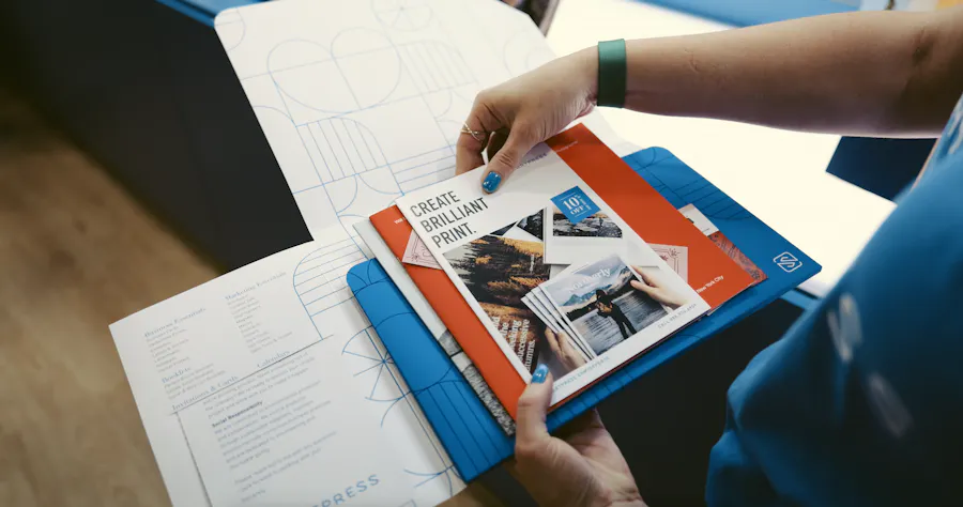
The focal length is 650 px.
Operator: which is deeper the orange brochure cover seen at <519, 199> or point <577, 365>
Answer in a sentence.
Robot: Of the pair the orange brochure cover seen at <519, 199> and point <577, 365>, the one farther out is the orange brochure cover seen at <519, 199>.
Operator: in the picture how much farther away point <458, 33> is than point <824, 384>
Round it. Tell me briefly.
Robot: The range offset of point <458, 33> beyond point <824, 384> is 0.36 meters.
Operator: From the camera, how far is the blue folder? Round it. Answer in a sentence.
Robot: The distance between the lens and the blue folder is 0.46 meters.
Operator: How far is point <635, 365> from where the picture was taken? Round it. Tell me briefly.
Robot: The camera depth at point <635, 365> is 0.48 meters.
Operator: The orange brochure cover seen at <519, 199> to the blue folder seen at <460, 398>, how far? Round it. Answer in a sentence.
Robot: The distance separating the orange brochure cover seen at <519, 199> and the blue folder seen at <460, 398> is roughly 0.18 meters.
